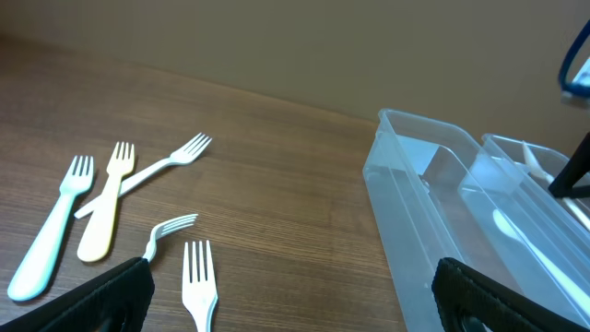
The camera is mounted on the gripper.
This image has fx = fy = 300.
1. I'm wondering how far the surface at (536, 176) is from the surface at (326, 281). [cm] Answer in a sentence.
A string stretched from the surface at (326, 281) to the surface at (536, 176) would measure 39.3 cm.
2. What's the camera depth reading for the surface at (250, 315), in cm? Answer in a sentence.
In camera coordinates, the surface at (250, 315) has a depth of 23.8 cm.
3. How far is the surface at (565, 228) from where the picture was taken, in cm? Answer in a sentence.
The camera is separated from the surface at (565, 228) by 33.3 cm.
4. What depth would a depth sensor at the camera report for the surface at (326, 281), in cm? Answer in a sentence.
The surface at (326, 281) lies at roughly 28.2 cm from the camera.
